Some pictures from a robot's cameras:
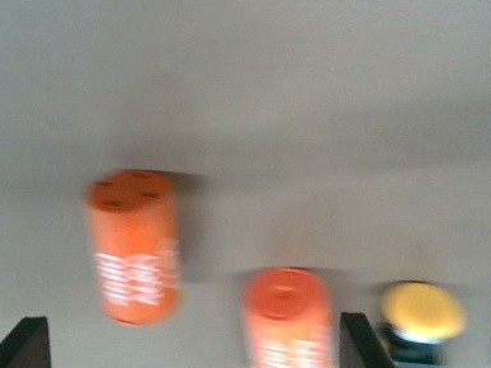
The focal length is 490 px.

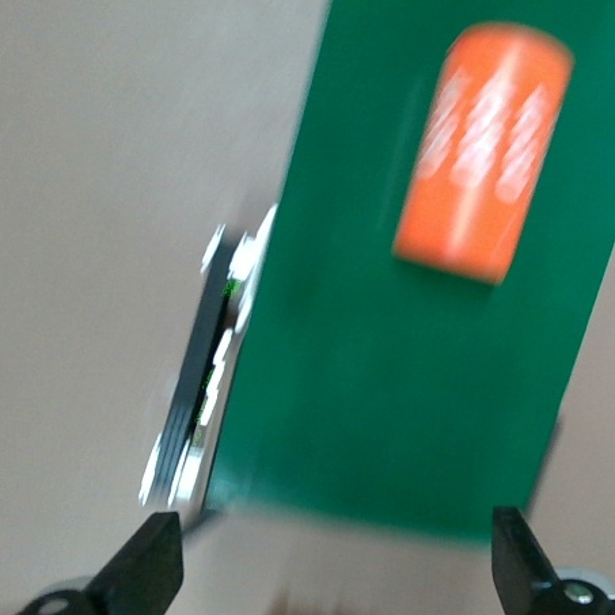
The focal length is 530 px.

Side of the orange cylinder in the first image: left.
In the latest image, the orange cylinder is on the right.
